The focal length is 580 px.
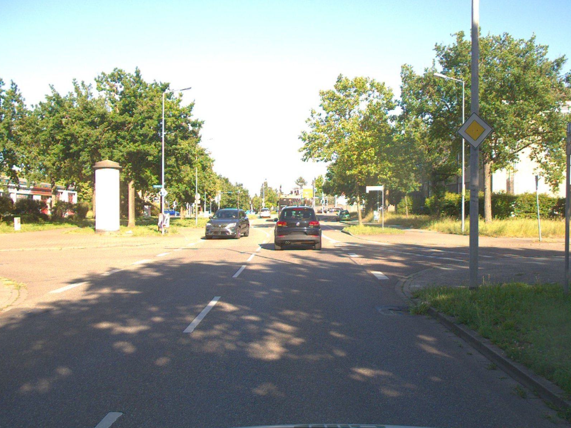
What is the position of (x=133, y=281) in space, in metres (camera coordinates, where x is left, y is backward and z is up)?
(3.50, -13.45, -1.48)

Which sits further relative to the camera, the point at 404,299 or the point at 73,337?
the point at 404,299

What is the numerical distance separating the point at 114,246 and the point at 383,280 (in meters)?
17.6

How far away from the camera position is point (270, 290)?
11.3 metres

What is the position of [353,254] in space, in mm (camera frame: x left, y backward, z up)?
(-2362, -20072, -1350)

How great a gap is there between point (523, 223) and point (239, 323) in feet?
103

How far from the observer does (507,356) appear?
5.89 m

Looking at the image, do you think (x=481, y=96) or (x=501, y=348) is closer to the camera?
(x=501, y=348)

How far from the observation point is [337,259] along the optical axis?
59.3 feet

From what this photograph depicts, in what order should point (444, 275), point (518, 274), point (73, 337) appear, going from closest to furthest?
point (73, 337) → point (518, 274) → point (444, 275)

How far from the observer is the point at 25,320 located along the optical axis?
885cm

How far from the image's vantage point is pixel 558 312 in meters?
7.72

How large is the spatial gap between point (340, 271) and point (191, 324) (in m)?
7.39

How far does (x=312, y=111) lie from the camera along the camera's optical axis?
4195 centimetres

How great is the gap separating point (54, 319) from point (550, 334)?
22.8ft

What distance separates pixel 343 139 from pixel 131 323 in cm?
3602

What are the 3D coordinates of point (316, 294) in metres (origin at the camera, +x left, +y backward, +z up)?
(-0.59, -10.90, -1.45)

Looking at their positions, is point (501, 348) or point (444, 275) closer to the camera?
point (501, 348)

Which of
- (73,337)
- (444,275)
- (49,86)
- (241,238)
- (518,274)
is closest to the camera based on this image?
(73,337)

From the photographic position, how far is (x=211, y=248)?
82.5 ft

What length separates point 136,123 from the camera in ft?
125

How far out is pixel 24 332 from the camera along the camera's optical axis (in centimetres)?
794

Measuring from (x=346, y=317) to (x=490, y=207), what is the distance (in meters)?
36.8
